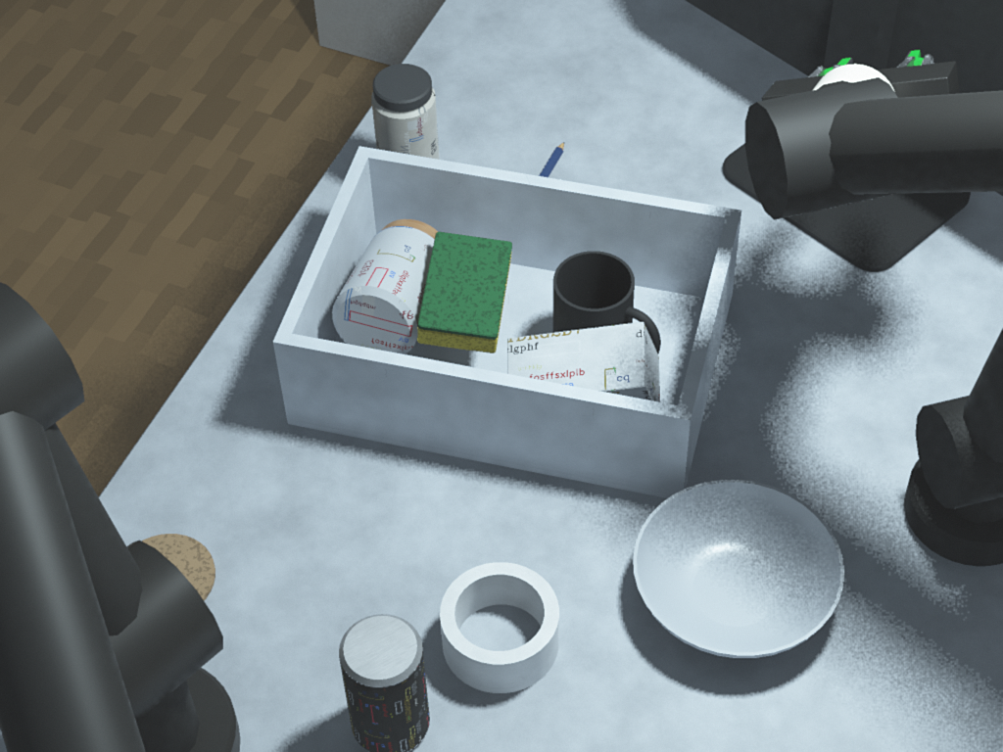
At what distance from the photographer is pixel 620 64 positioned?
2056 mm

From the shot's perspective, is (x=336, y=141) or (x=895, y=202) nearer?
(x=895, y=202)

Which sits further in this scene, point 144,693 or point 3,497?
point 144,693

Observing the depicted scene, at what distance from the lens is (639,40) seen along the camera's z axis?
6.827 feet

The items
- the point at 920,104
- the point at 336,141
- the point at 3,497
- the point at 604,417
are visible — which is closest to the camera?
the point at 3,497

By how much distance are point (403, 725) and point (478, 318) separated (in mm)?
391

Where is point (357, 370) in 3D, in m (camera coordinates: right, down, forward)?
(-0.130, -0.005, 1.650)

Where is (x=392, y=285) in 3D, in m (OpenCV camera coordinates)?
(-0.100, -0.083, 1.688)

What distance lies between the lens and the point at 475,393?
1.631 m

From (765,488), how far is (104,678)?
0.661 m

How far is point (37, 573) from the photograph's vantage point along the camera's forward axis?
1200 mm

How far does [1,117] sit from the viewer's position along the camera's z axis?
3229 millimetres

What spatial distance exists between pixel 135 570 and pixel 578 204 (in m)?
0.619

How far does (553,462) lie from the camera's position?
5.513 feet

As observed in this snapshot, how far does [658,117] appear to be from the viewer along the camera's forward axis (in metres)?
2.000

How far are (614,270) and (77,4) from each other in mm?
1995

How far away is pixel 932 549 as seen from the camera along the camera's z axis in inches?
64.12
